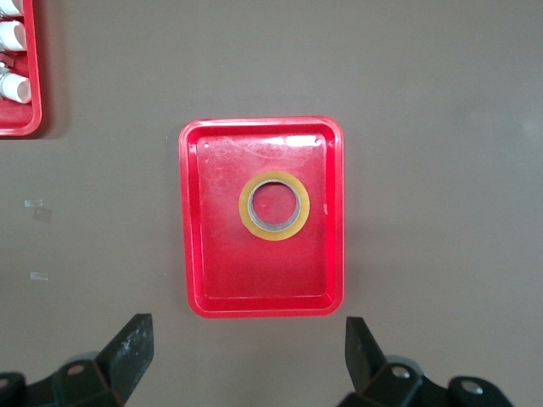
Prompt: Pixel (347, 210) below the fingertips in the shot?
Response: no

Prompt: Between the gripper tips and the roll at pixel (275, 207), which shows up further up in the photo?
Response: the roll at pixel (275, 207)

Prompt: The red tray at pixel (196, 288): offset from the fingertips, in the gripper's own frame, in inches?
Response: 4.6 in to the left, 5.1 in down, 15.3 in forward

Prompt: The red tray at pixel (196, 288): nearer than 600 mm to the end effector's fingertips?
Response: yes

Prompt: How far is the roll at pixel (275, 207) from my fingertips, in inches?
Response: ~16.1 in

